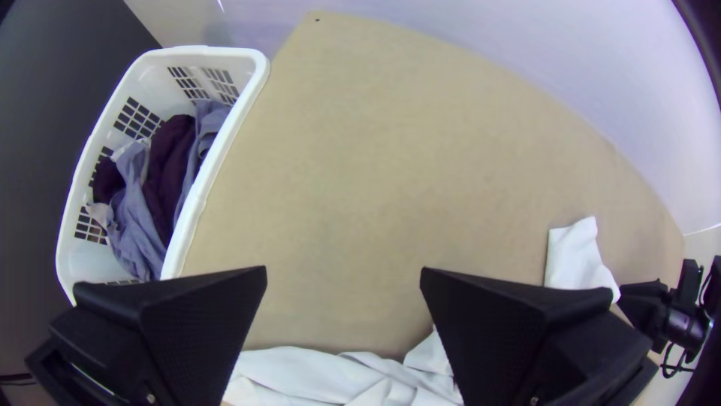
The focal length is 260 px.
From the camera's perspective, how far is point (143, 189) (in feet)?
1.117

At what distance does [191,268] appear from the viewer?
275 mm

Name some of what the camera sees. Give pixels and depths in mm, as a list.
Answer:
- white basket (197,204): 279 mm

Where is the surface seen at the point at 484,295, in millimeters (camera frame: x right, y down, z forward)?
(41, 25, 64)

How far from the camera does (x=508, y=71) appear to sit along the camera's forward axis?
1.005 feet

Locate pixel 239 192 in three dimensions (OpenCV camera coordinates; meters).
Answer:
(-0.121, -0.018, 0.290)

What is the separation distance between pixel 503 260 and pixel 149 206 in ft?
1.673

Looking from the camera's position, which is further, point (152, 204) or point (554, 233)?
point (152, 204)

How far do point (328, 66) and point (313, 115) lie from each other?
0.083 metres

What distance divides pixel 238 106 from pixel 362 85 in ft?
0.538

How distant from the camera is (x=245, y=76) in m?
0.363

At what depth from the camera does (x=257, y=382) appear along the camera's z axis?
0.672 ft

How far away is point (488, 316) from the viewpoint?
6.0cm

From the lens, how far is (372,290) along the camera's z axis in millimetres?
260

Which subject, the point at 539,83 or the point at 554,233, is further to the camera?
the point at 539,83

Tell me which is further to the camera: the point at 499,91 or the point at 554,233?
the point at 499,91

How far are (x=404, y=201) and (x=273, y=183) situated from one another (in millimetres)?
148

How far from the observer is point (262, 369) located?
20.9 cm
